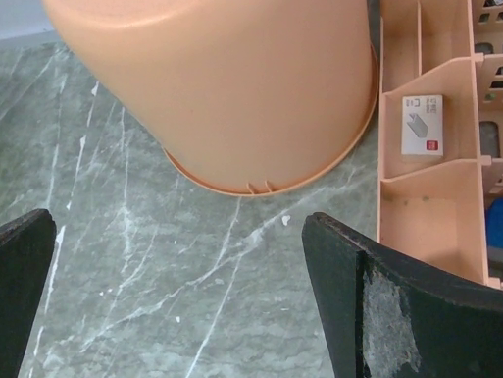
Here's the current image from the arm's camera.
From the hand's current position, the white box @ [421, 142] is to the right.
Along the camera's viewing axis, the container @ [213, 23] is 220 mm out.
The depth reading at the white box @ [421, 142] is 343 mm.
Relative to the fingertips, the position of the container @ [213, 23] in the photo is higher.
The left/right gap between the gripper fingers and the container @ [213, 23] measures 15 mm to the right.
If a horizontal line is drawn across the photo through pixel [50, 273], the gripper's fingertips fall above it.
